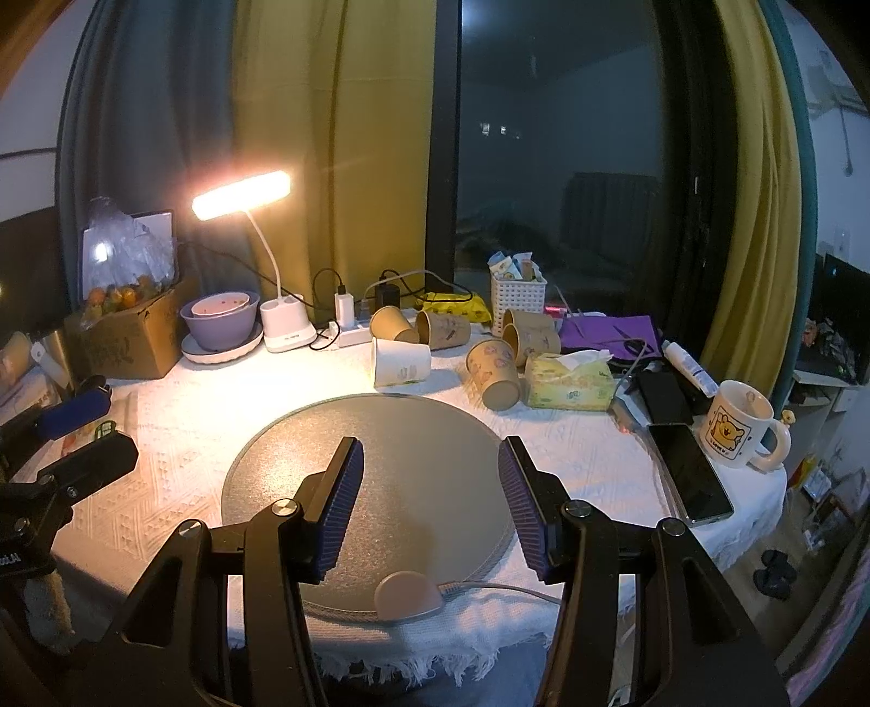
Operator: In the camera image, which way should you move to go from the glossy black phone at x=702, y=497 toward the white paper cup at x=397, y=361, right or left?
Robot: left
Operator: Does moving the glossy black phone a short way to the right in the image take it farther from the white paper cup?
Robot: yes
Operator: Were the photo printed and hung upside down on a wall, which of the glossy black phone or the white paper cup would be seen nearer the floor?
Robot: the white paper cup
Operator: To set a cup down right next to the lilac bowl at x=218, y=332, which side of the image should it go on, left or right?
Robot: left
